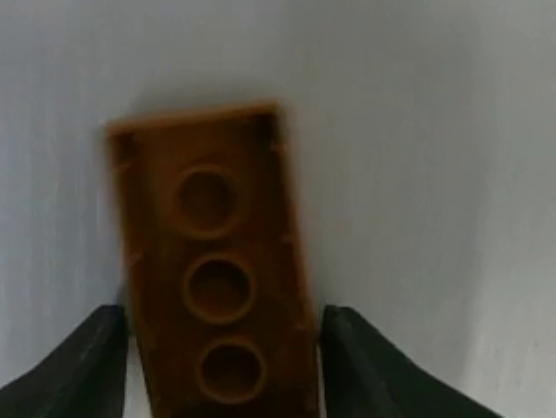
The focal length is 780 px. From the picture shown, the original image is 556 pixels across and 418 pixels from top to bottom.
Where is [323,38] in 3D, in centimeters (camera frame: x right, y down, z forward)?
(0.8, -2.9, 13.5)

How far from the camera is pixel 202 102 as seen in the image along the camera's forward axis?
13.7cm

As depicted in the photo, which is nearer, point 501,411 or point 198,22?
point 198,22

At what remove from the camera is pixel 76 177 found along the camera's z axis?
0.140 m

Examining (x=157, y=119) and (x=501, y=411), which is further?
(x=501, y=411)

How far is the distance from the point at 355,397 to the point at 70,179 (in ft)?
0.210

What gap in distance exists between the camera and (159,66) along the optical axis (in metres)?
0.136

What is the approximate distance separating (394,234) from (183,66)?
0.049m

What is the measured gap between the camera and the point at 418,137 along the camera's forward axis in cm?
14.0

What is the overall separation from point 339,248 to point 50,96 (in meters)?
0.059

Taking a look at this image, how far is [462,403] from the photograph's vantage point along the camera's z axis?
9.7cm

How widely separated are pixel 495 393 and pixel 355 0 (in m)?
0.080

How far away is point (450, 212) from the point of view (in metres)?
0.144

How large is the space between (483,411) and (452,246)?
0.177 feet

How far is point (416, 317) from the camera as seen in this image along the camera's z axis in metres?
0.149

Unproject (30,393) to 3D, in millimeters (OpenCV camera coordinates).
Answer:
(-32, 24, 99)

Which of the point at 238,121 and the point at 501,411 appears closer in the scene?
the point at 238,121

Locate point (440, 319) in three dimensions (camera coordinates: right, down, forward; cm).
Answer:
(3.1, 2.1, 14.9)

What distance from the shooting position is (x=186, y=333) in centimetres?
13.8

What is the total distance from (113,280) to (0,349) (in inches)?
1.05

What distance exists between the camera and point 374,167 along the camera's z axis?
141 millimetres
